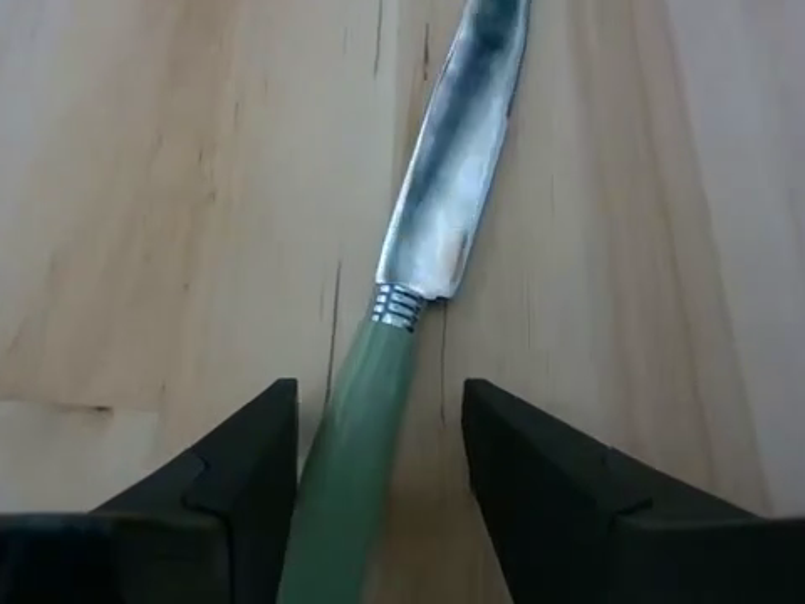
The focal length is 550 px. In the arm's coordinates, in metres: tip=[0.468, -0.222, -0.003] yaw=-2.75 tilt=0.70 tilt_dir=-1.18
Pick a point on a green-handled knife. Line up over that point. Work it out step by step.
Green-handled knife: at (468, 111)
Where the gripper would land: (383, 401)
Offset right in the picture ≈ 0.021 m
Offset up in the picture ≈ 0.064 m
Picture right, in the arm's axes = (cos(yaw), sin(yaw)) = (cos(-2.75), sin(-2.75)) = (-0.924, -0.382)
Picture up, in the arm's axes = (-sin(yaw), cos(yaw)) = (0.382, -0.924)
Move = offset right * picture right + offset up * picture up = 0.021 * (-0.924, -0.382) + 0.064 * (0.382, -0.924) = (0.005, -0.067) m
Goal = tip + move = (0.468, -0.222) + (0.005, -0.067) = (0.473, -0.289) m
Distance to move = sqrt(0.005^2 + (-0.067)^2) = 0.067 m
Lined up before the move (within 0.02 m)? 0.067 >= 0.02, so no
